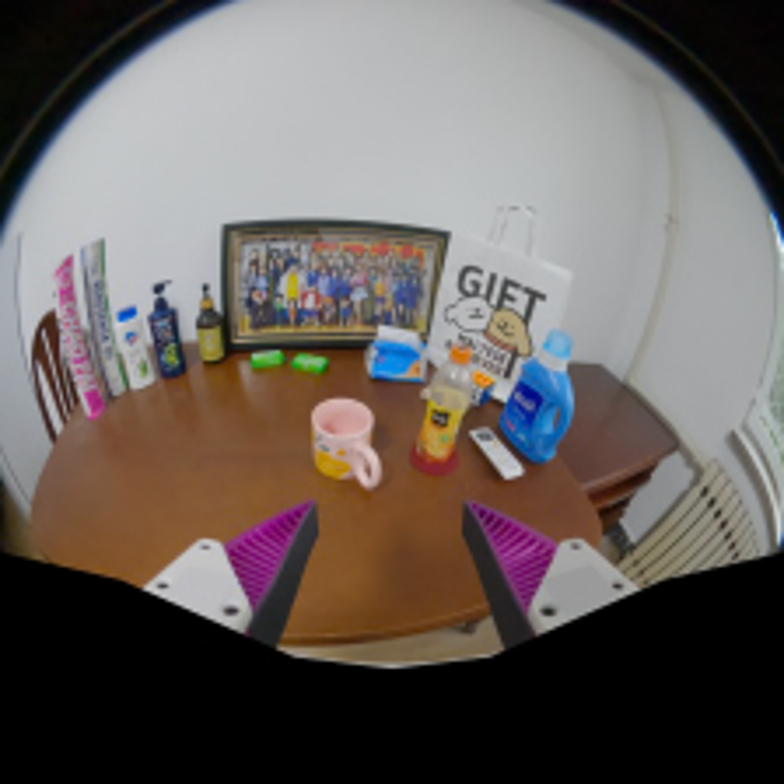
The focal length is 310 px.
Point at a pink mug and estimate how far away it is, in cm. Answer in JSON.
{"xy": [344, 442], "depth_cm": 51.0}
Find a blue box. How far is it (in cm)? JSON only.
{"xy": [400, 355], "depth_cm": 89.4}
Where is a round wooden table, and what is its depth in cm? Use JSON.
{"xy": [211, 474], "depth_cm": 51.5}
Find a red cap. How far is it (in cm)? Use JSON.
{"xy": [435, 463], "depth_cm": 62.2}
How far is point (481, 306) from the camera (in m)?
0.810
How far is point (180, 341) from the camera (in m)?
0.732
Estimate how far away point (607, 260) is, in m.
1.134
